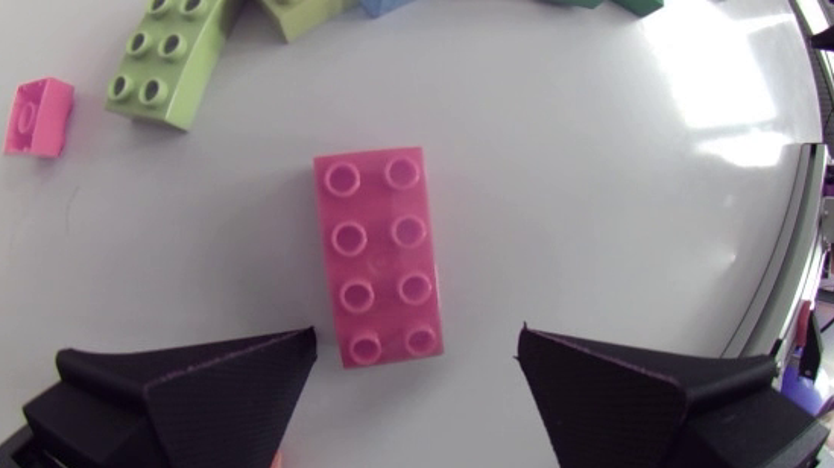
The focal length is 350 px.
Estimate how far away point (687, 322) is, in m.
0.148
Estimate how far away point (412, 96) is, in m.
0.109
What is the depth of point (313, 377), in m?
0.115
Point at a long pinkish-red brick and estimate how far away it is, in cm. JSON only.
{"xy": [380, 254], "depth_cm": 9.4}
